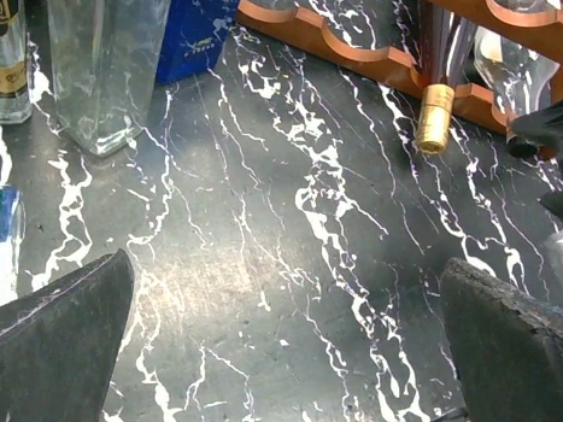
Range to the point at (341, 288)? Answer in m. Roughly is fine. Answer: 0.43 m
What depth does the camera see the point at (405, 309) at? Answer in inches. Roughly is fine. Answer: 18 in
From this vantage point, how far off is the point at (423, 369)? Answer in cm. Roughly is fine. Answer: 43 cm
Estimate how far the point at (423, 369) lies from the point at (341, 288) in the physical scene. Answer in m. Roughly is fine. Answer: 0.10 m
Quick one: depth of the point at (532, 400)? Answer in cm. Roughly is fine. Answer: 9 cm
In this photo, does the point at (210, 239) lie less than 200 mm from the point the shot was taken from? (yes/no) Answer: no
